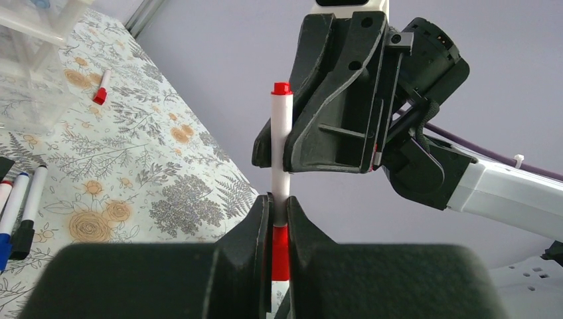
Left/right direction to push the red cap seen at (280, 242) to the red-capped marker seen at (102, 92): left.
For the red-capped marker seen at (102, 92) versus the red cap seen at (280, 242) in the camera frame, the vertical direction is up.
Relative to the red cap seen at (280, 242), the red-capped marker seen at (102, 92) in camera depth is farther.
